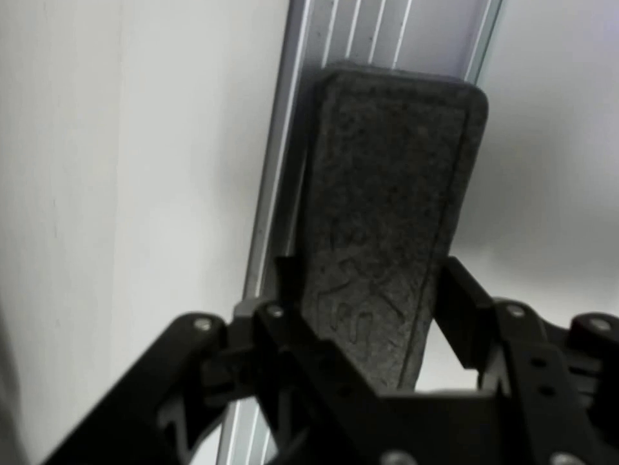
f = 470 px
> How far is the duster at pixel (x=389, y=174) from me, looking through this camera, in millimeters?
155
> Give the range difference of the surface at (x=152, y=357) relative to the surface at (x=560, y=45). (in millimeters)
-85
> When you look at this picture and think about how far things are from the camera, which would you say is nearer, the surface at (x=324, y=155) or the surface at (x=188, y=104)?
surface at (x=324, y=155)
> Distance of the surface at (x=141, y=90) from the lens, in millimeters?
344
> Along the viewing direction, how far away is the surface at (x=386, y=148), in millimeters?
152
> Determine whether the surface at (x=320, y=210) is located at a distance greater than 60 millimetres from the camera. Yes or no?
yes
